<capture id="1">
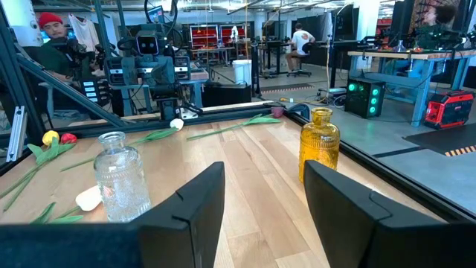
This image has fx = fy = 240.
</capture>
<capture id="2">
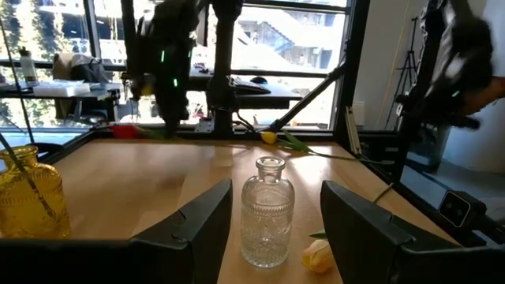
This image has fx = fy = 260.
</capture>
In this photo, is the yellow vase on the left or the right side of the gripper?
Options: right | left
left
